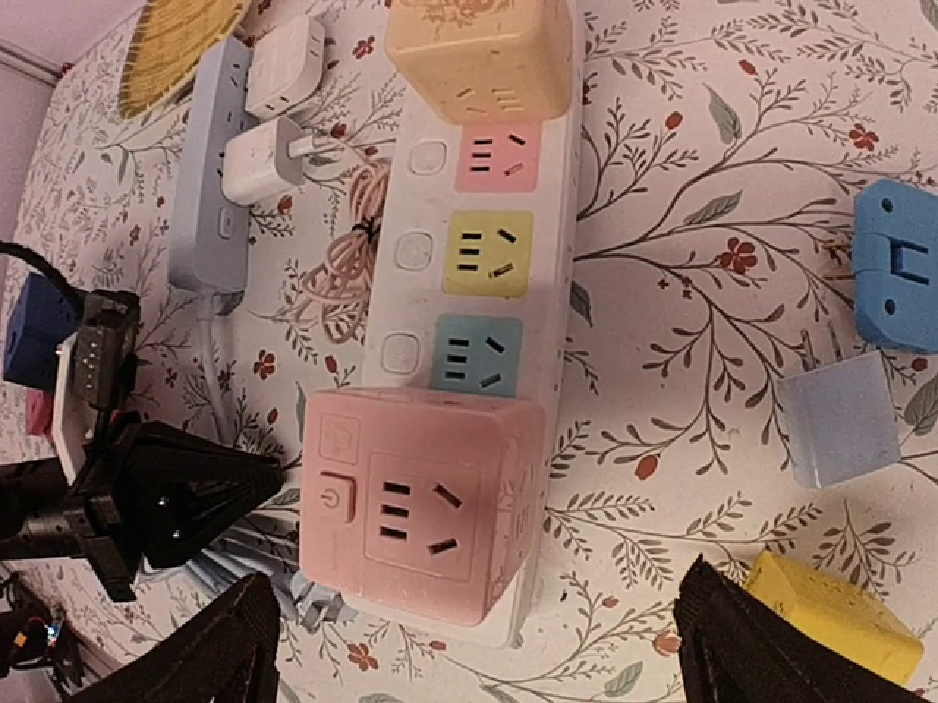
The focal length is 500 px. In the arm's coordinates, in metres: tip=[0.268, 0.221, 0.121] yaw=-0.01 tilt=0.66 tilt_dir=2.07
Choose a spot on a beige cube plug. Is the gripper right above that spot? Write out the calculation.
Beige cube plug: at (490, 62)
Going straight down, the gripper lands at: (574, 505)
Gap right in the image ~ -0.005 m
Gap up in the image ~ 0.151 m
Image right, in the arm's axes = (cos(yaw), sin(yaw)) = (cos(-0.01), sin(-0.01)) = (1.000, -0.010)
Image up, in the arm's axes = (-sin(yaw), cos(yaw)) = (0.010, 1.000)
Move = gap right * image right + gap up * image up = -0.005 * (1.000, -0.010) + 0.151 * (0.010, 1.000) = (-0.003, 0.151) m
Target = tip + move = (0.268, 0.221) + (-0.003, 0.151) = (0.265, 0.372) m
Length of the move = sqrt((-0.003)**2 + 0.151**2) = 0.151 m
Lined up (within 0.02 m)? 0.151 >= 0.02, so no
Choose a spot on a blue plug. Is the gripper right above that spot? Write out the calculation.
Blue plug: at (894, 248)
Going straight down, the gripper lands at: (574, 505)
Gap right in the image ~ 0.139 m
Gap up in the image ~ 0.093 m
Image right, in the arm's axes = (cos(yaw), sin(yaw)) = (cos(-0.01), sin(-0.01)) = (1.000, -0.010)
Image up, in the arm's axes = (-sin(yaw), cos(yaw)) = (0.010, 1.000)
Move = gap right * image right + gap up * image up = 0.139 * (1.000, -0.010) + 0.093 * (0.010, 1.000) = (0.140, 0.092) m
Target = tip + move = (0.268, 0.221) + (0.140, 0.092) = (0.408, 0.313) m
Length of the move = sqrt(0.140**2 + 0.092**2) = 0.168 m
Lined up (within 0.02 m)? 0.168 >= 0.02, so no
